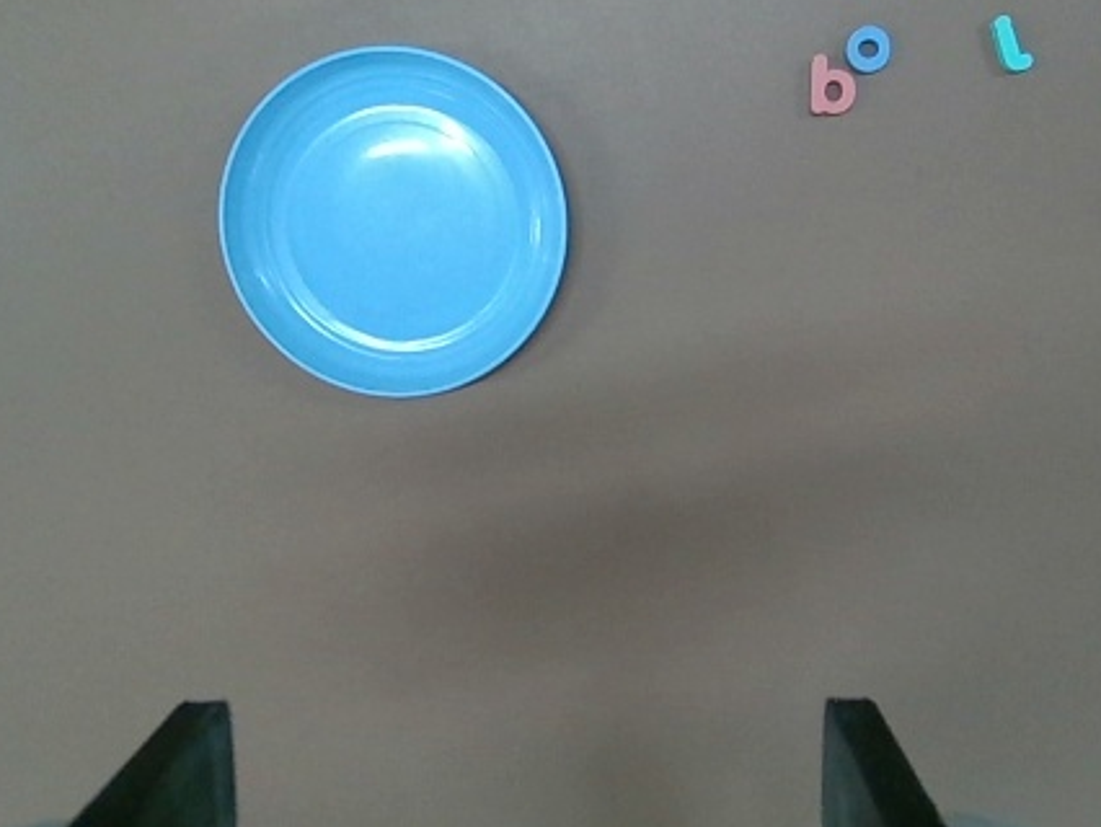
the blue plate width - 20 centimeters
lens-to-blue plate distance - 58 centimeters
